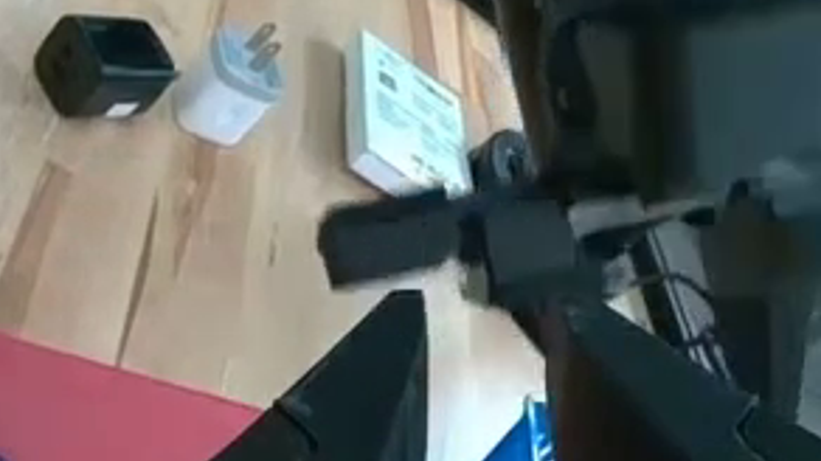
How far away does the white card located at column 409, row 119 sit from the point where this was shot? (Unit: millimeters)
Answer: 513 millimeters from the camera.
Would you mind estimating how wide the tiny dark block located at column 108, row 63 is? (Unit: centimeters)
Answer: Probably around 5.1 centimeters.
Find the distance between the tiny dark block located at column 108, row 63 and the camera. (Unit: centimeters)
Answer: Looks like 34.2 centimeters.
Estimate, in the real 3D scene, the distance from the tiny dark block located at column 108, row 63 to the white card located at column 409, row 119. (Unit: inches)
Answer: Roughly 8.0 inches.
